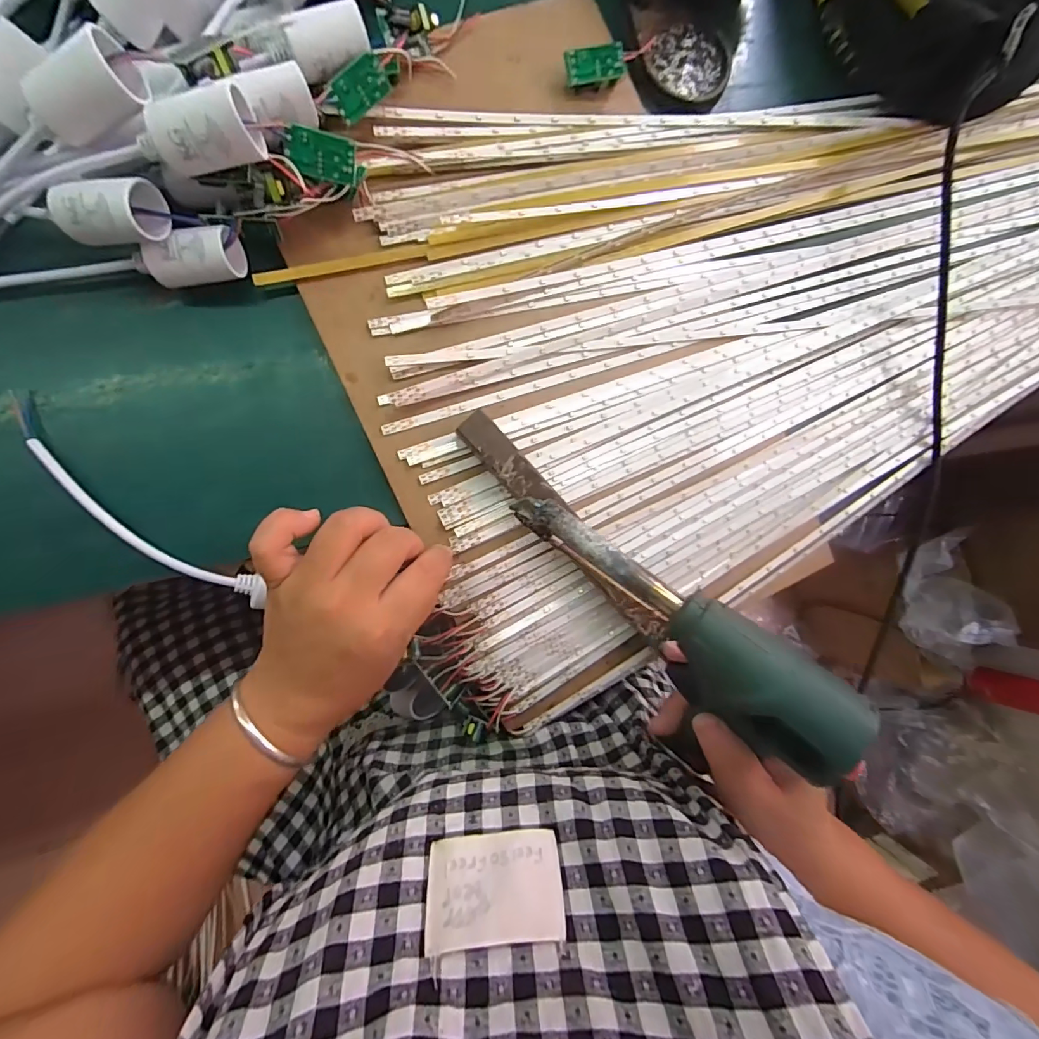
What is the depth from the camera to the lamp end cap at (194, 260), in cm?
26.6
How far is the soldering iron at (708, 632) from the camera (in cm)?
24.2
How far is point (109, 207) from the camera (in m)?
0.22
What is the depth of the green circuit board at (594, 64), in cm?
30.9
